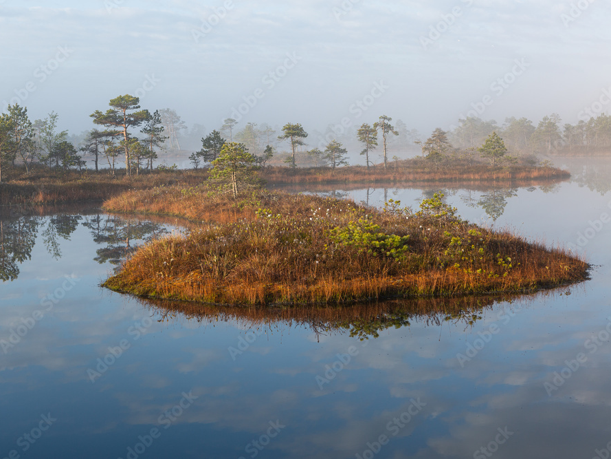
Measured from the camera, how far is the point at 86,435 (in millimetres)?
7241

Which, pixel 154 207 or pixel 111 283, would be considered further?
pixel 154 207

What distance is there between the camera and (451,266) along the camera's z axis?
49.7 feet

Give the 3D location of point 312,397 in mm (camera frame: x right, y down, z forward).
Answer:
(115, 2818, 8369)

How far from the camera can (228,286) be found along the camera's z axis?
1393 cm

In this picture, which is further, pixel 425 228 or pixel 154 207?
pixel 154 207

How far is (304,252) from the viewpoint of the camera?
15219mm

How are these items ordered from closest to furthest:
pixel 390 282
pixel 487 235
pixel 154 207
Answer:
pixel 390 282 → pixel 487 235 → pixel 154 207

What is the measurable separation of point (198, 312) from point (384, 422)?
22.4ft

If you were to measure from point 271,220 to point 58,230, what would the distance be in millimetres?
16481

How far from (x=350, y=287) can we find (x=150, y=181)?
135 feet

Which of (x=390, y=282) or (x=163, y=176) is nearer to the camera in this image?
(x=390, y=282)

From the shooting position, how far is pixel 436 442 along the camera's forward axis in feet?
23.1

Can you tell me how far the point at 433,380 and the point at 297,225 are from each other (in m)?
10.0

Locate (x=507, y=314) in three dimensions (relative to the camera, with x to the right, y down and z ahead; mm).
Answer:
(5082, 2143, 12570)

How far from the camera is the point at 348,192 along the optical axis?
50510mm

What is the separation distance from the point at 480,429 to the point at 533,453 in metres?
0.78

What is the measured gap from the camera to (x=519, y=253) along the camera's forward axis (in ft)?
54.8

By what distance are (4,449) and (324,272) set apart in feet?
29.7

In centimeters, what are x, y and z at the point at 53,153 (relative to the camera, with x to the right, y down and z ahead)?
(-2997, -898, 5889)

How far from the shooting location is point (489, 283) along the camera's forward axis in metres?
14.6

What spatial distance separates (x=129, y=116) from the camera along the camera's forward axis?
61307 millimetres

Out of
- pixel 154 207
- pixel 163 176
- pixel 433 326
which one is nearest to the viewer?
pixel 433 326
